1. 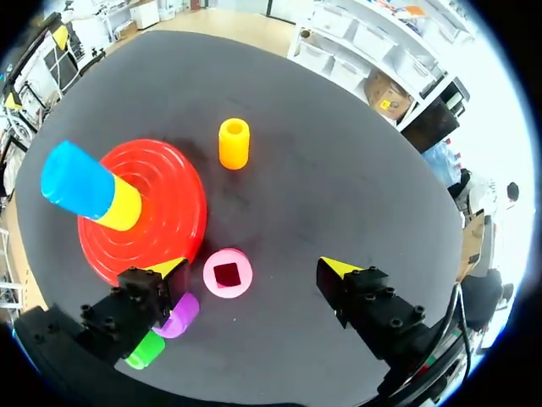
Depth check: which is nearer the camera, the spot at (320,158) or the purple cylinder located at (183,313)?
purple cylinder located at (183,313)
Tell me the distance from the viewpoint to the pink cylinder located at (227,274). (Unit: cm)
11.5
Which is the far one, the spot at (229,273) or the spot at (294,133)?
spot at (294,133)
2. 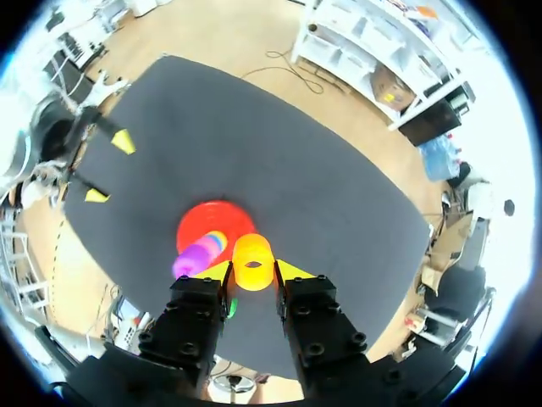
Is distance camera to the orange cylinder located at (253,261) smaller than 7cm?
Nope.
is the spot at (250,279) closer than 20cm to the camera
Yep.
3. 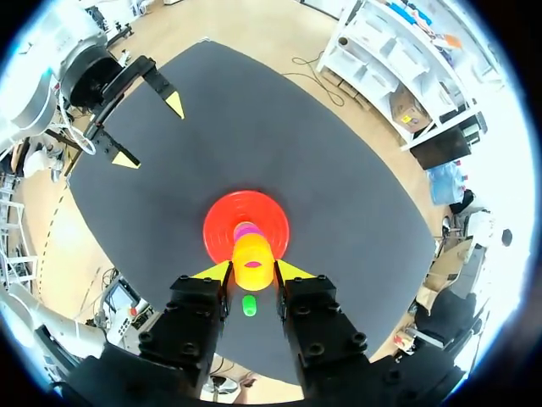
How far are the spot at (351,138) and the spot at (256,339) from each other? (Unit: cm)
55.8
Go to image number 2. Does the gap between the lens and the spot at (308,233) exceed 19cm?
Yep.
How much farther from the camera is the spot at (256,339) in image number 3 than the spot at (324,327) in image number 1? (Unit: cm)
17.2
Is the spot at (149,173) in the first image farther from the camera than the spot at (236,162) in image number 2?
Nope.
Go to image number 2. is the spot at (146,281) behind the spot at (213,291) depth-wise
Yep.
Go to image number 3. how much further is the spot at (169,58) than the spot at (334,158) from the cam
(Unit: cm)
81.4
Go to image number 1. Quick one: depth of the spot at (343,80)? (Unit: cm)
106.3
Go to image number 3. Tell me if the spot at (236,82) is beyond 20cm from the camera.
Yep.
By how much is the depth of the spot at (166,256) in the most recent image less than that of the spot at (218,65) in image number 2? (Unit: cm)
88.6
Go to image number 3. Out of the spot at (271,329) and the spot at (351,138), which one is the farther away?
spot at (351,138)
